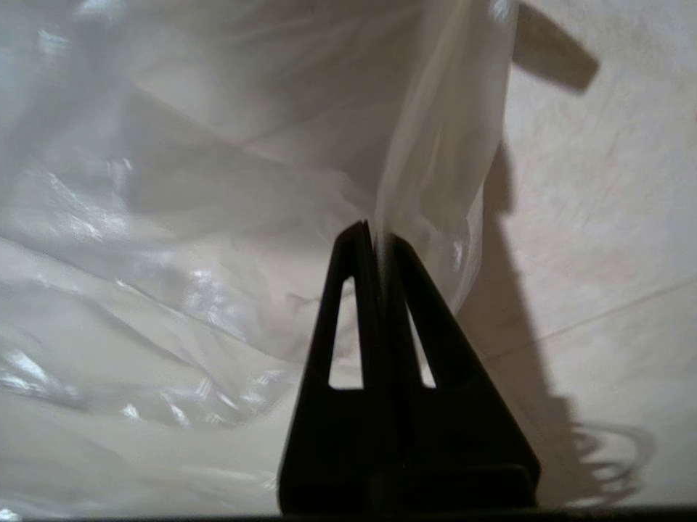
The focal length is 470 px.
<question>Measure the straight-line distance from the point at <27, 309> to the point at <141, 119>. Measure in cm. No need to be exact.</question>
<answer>Around 18 cm.</answer>
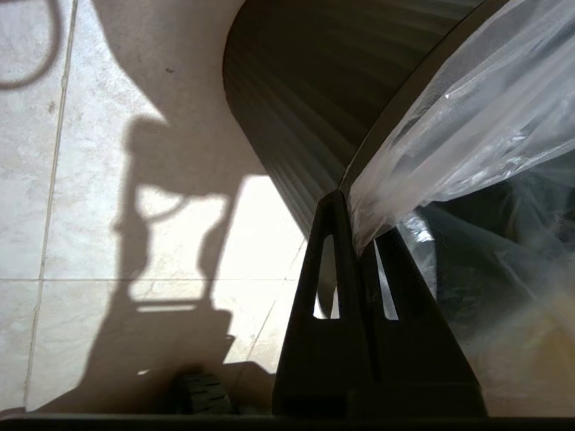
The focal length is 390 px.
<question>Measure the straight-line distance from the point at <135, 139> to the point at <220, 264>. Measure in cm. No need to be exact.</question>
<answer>Around 20 cm.</answer>
